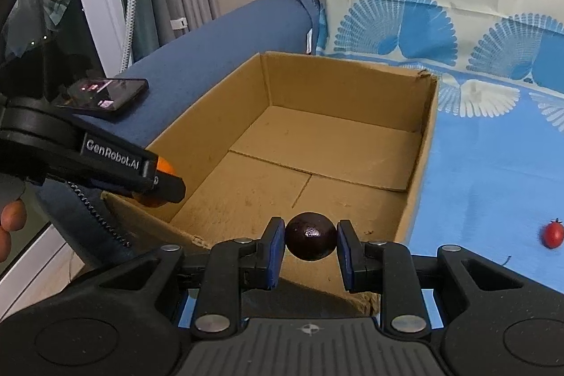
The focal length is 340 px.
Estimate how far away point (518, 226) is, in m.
0.366
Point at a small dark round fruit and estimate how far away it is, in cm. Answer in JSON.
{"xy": [310, 235], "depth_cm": 13.6}
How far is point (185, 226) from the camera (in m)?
0.384
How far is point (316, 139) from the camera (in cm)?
50.1
